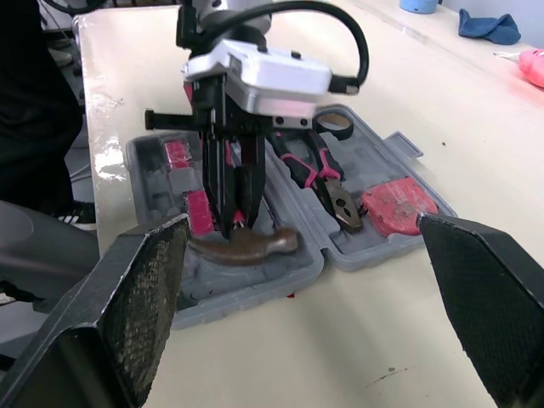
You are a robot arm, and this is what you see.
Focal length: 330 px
**Question:** In this image, which is closer: point (274, 204) or point (63, 310)?
**Answer:** point (63, 310)

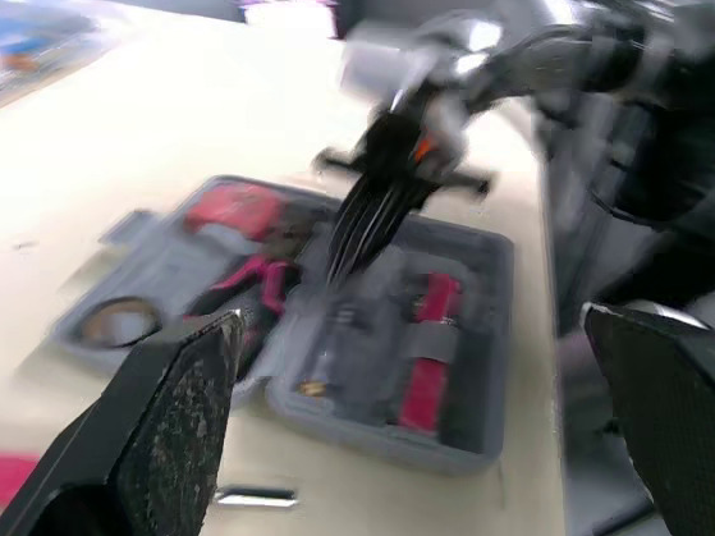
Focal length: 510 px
**Question:** In this image, which is closer: point (379, 278) or point (457, 472)?
**Answer:** point (457, 472)

